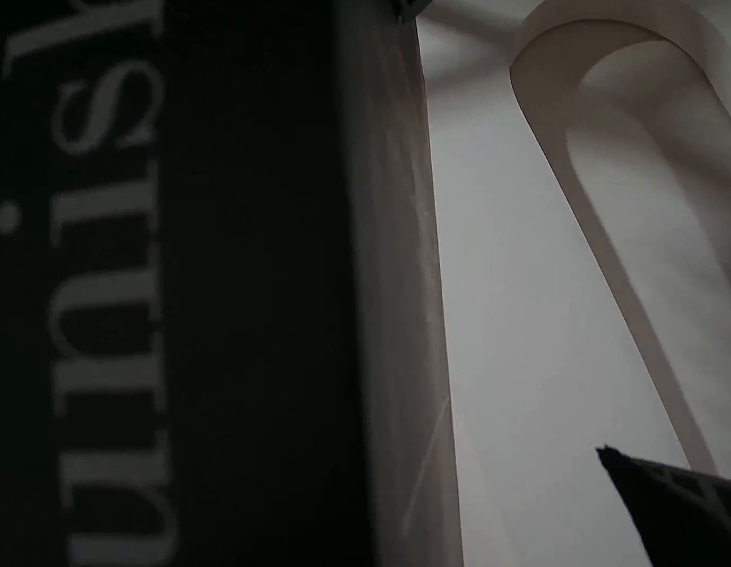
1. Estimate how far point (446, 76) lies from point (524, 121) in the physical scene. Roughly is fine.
28 centimeters.
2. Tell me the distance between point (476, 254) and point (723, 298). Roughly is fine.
84 centimeters.
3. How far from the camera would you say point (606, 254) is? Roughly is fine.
158 centimeters.
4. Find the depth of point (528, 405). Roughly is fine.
131 centimeters.
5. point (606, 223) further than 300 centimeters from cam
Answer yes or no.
No.
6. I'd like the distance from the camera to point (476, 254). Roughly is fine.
144 centimeters.
